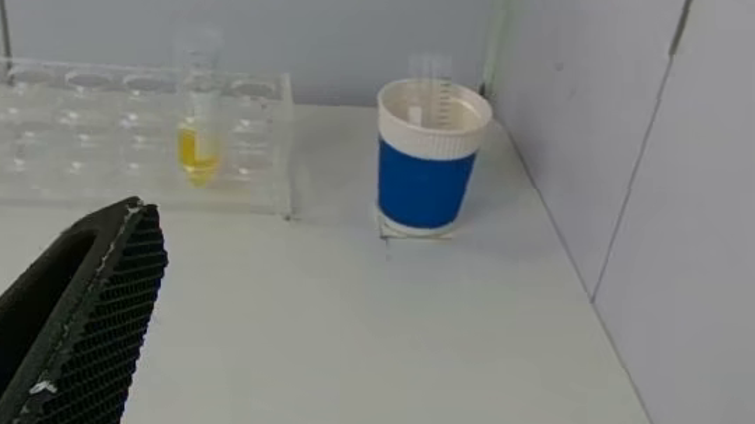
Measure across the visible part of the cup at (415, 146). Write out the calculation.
True size ~ 6.6 cm
Endpoints: (379, 146), (478, 146)
Apparent size = 478 - 379 = 99 px
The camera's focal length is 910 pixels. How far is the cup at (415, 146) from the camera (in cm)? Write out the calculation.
Depth = focal length * true size / apparent size = 910 * 6.6 / 99 = 60.7 cm
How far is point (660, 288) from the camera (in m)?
0.522
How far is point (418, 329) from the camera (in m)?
0.568
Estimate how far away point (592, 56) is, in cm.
61.9
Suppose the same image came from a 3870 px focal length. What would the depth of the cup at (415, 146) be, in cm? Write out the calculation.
Depth = focal length * true size / apparent size = 3870 * 6.6 / 99 = 258.0 cm
